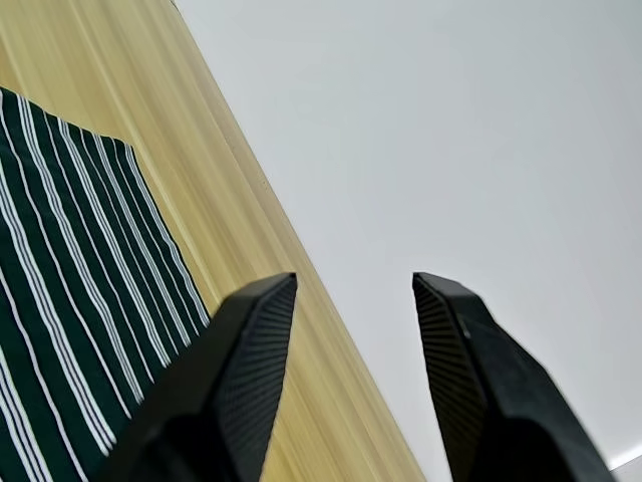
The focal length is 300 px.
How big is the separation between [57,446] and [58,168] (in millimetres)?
212

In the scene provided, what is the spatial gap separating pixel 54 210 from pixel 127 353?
12.2cm

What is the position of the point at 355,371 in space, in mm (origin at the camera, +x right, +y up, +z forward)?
(58, -228, 601)

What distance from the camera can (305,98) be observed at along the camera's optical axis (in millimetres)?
641

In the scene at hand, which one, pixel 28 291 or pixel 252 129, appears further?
pixel 252 129

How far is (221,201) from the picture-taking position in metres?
0.462

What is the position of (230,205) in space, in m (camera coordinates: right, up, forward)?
(-0.153, 0.080, 0.483)

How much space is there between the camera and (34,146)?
0.240 metres

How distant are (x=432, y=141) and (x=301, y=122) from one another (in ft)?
0.901

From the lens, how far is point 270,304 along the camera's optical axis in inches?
2.99

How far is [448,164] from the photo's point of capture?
612mm

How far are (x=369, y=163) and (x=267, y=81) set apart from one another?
0.912 feet

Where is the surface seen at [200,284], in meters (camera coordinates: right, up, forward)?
(-0.146, -0.034, 0.353)

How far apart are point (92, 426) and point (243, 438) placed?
7.11 inches

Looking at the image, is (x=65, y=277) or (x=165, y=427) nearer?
(x=165, y=427)

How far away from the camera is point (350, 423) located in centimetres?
49.8

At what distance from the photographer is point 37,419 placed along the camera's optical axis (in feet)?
0.523

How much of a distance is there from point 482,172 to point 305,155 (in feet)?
1.181

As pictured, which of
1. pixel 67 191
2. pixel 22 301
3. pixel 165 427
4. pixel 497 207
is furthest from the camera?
pixel 497 207

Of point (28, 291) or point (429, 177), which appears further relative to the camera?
point (429, 177)

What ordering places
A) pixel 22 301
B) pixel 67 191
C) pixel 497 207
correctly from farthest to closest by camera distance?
pixel 497 207 > pixel 67 191 > pixel 22 301

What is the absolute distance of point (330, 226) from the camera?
0.661m

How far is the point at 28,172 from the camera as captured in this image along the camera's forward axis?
224 millimetres
